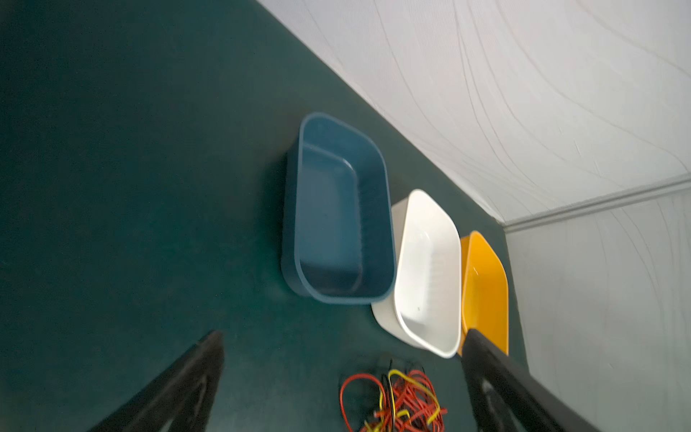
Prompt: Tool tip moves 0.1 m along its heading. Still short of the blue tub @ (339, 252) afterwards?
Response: yes

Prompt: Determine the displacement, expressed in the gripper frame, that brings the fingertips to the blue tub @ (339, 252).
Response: 0.002 m right / 0.138 m down / 0.244 m forward

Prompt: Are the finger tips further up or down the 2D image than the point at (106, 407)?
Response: up

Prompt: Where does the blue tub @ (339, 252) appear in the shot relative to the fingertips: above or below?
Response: above

